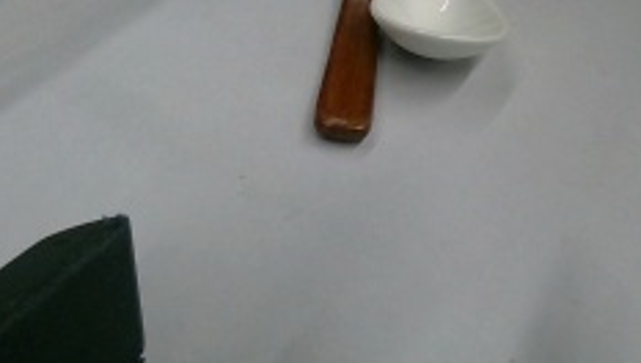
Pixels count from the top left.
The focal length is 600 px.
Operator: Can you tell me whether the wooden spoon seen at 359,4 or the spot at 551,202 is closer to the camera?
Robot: the spot at 551,202
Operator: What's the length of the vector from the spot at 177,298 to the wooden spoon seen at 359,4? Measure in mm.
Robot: 113 mm
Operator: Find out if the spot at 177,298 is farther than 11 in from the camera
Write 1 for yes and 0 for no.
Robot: 0
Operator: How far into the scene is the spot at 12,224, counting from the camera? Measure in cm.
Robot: 14.9 cm
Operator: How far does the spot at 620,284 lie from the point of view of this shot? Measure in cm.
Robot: 14.2 cm
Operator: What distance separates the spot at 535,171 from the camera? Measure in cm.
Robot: 16.4 cm
